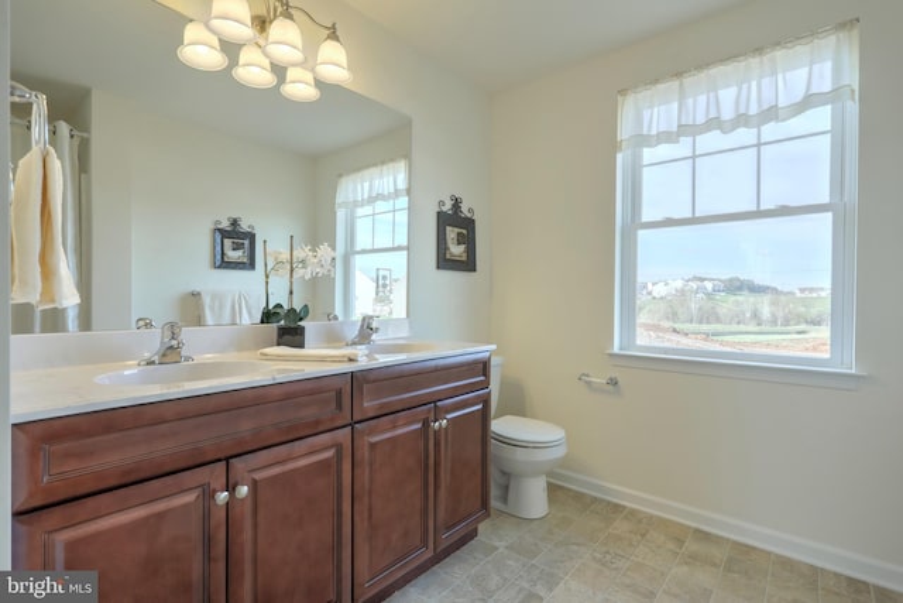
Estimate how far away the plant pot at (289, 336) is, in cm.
173.8
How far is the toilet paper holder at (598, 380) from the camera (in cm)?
244.9
